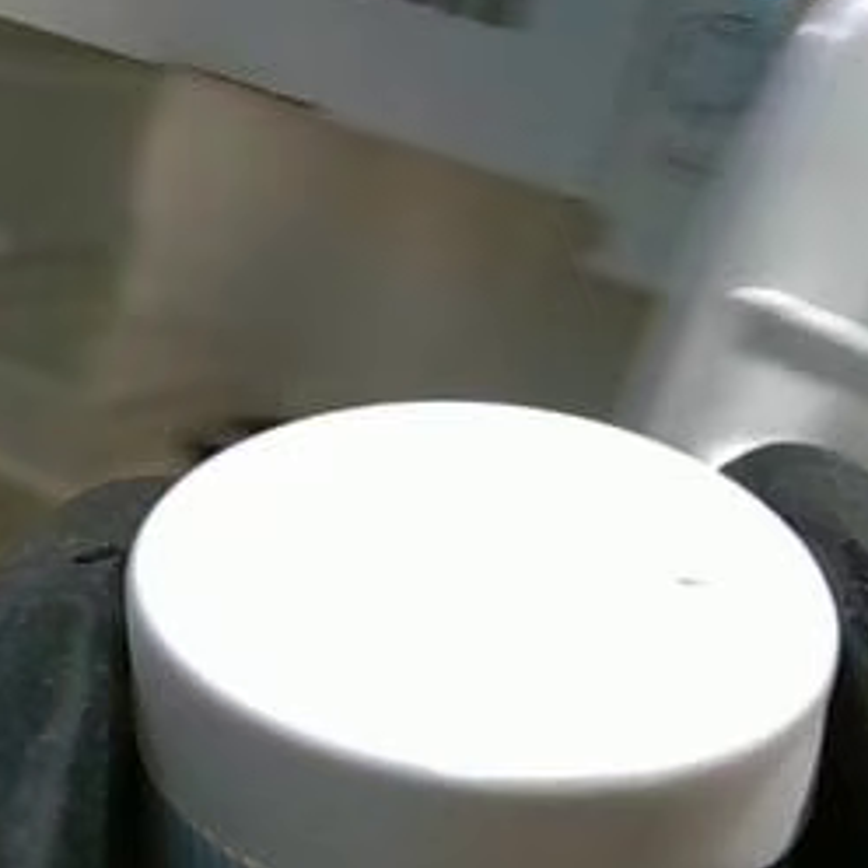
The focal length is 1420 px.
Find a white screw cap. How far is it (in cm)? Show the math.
Pixel: (484, 666)
Opposite edges: (141, 735), (817, 735)
Span in the image = 817 − 141 = 676 px
Actual span ≈ 3.1 cm
Depth = focal length × actual span ÷ span in the image = 1420 × 3.1 ÷ 676 = 6.5 cm
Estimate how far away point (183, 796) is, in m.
0.067
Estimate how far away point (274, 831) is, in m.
0.063
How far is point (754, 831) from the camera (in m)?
0.064
